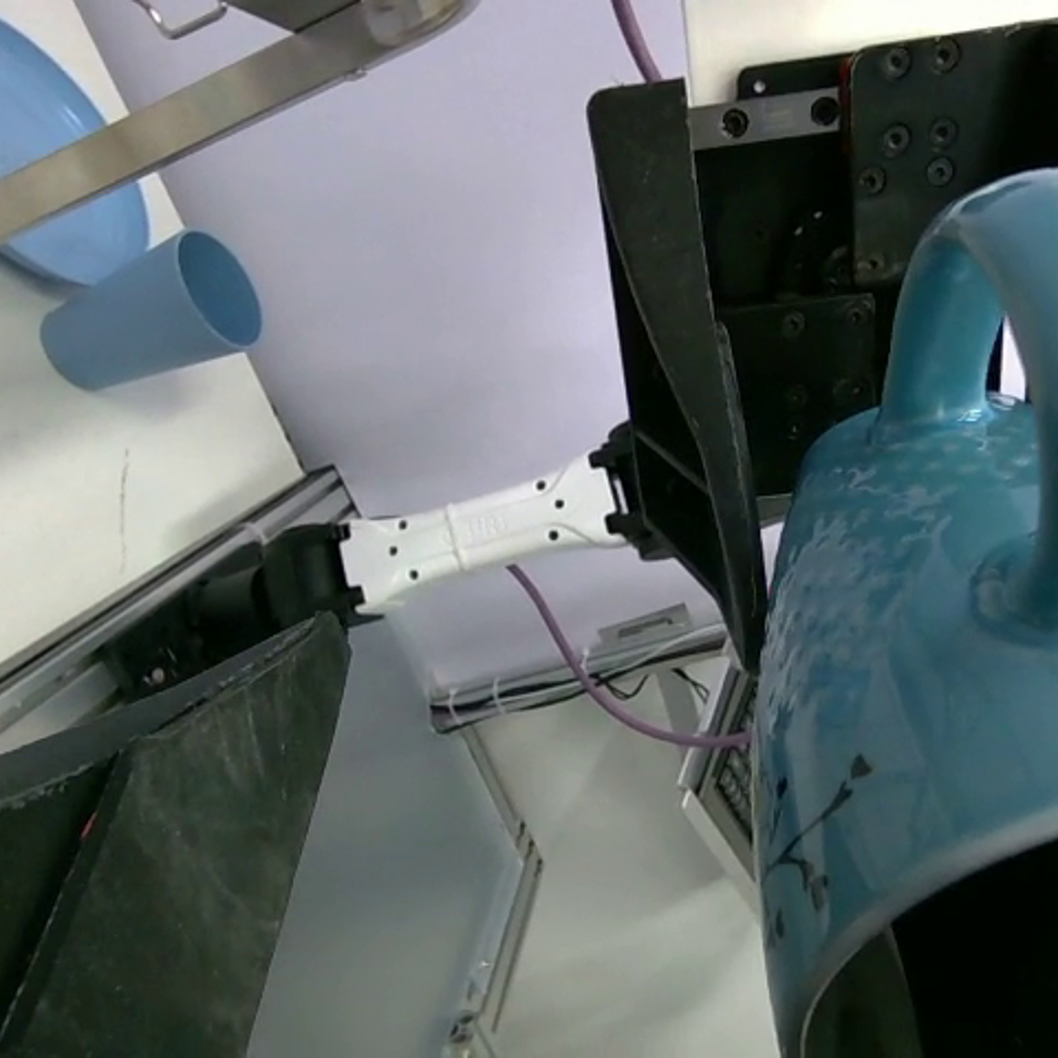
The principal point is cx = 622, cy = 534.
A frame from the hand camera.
Q1. What are the camera-frame x, y, z coordinates of the mug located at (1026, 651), in inches? The axes are x right, y down, z forward.
A1. 1.5, 0.4, 3.3

Q2. Write the position of the blue cup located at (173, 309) relative to the camera as x, y, z, in inches, using the axes x right, y down, z forward.
A2. -11.7, -5.8, 22.2

